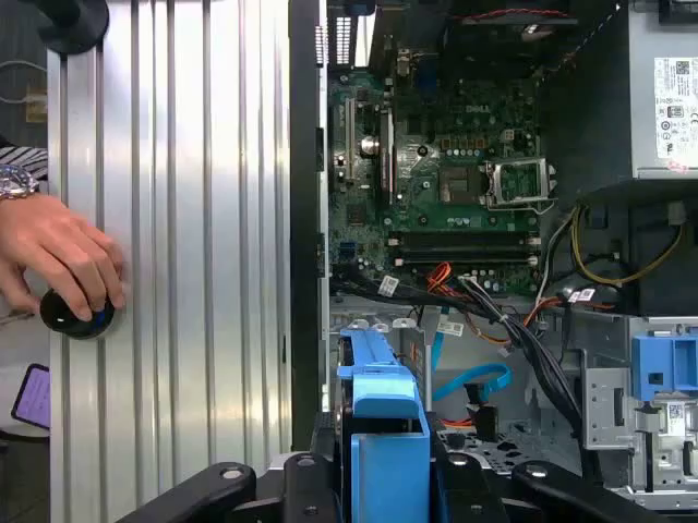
Give me the depth of the point at [593, 438]. Measure in centimetres. 31.9
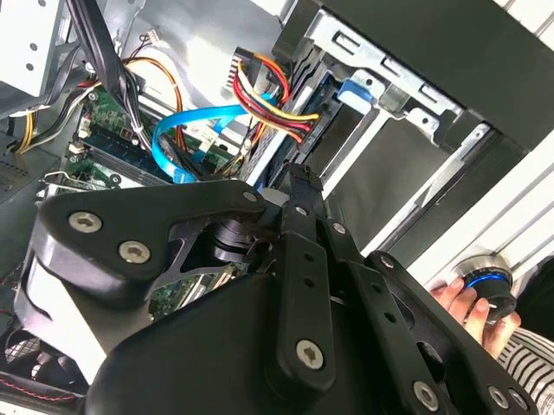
Give me the depth of the point at [364, 47]. Measure in centimetres. 14.5
